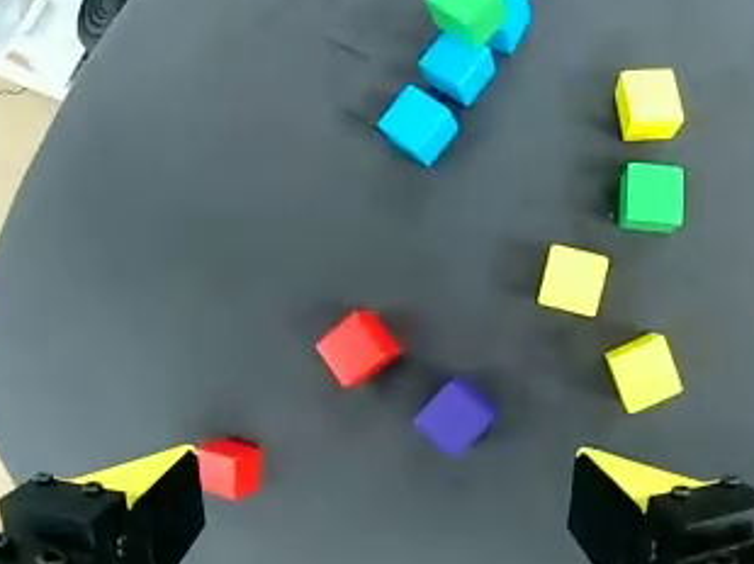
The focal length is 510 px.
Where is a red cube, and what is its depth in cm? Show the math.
Pixel: (356, 348)
Opposite edges: (341, 322), (376, 374)
Apparent span = √((376 − 341)² + (374 − 322)²) = 63 px
Real span ≈ 3.4 cm
Depth = focal length × real span / apparent span = 510 × 3.4 / 63 = 27.5 cm
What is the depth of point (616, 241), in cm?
25.9
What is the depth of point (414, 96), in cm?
27.2
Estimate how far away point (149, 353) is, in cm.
35.3
